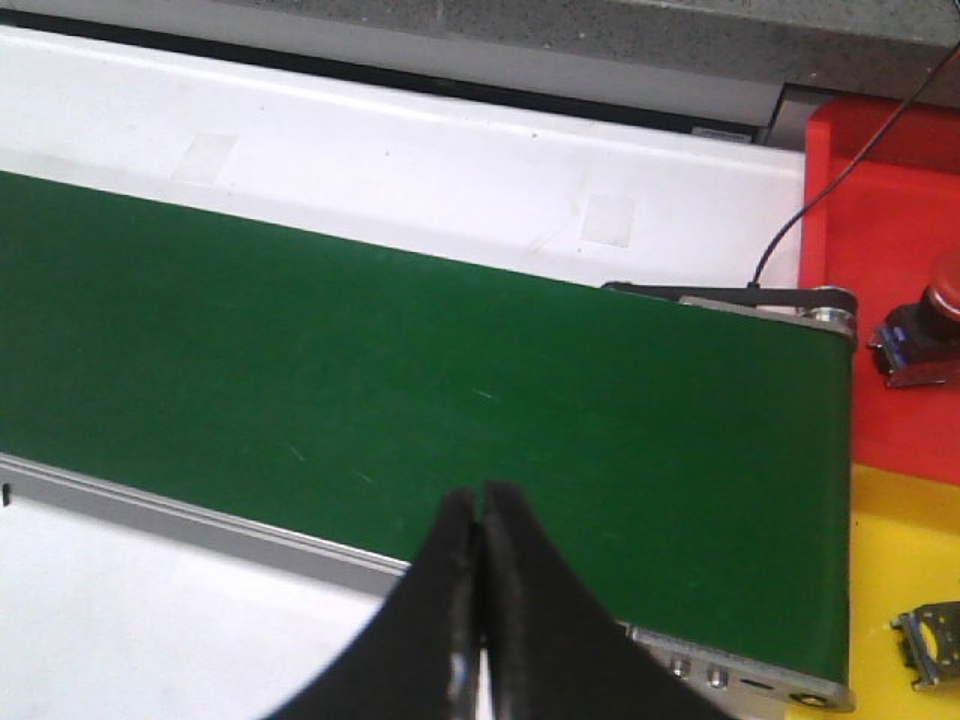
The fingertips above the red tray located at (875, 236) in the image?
No.
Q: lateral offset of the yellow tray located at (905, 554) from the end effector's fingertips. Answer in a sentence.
Seen from the wrist camera, the yellow tray located at (905, 554) is offset from the fingertips by 19.6 cm to the right.
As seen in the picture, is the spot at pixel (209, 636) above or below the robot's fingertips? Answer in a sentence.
In the picture, the spot at pixel (209, 636) is below the robot's fingertips.
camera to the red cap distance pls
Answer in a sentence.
The distance from the camera to the red cap is 34.0 cm.
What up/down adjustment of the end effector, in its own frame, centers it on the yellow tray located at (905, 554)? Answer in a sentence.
Viewed through the wrist-mounted camera, the yellow tray located at (905, 554) is displaced vertically from the gripper's boresight by 14.3 cm down.
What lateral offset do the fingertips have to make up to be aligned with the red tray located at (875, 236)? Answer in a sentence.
The lateral shift required before the jaws line up with the red tray located at (875, 236) is 23.5 cm to the right.
